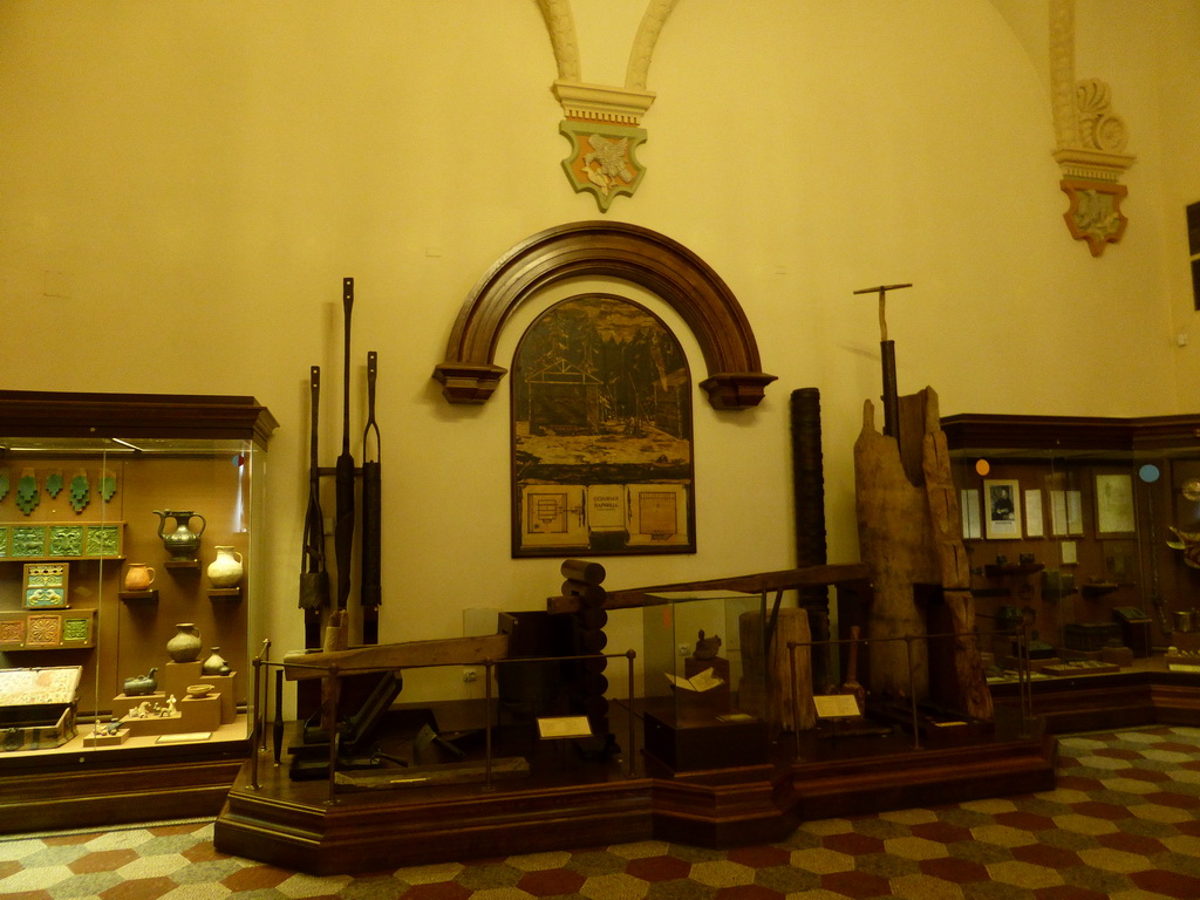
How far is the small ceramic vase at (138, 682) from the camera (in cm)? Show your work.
Opposite edges: (123, 683), (157, 683)
Physical size ~ 21.7 cm
Apparent size = 157 - 123 = 34 px
Focal length ~ 840 px
Depth = focal length * physical size / apparent size = 840 * 21.7 / 34 = 536.1 cm
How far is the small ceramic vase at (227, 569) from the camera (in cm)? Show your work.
Opposite edges: (224, 545), (224, 588)
Physical size ~ 28.0 cm
Apparent size = 588 - 545 = 43 px
Depth = focal length * physical size / apparent size = 840 * 28.0 / 43 = 547.0 cm
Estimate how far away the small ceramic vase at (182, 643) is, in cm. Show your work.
Opposite edges: (184, 623), (184, 663)
Physical size ~ 25.7 cm
Apparent size = 663 - 623 = 40 px
Depth = focal length * physical size / apparent size = 840 * 25.7 / 40 = 539.7 cm
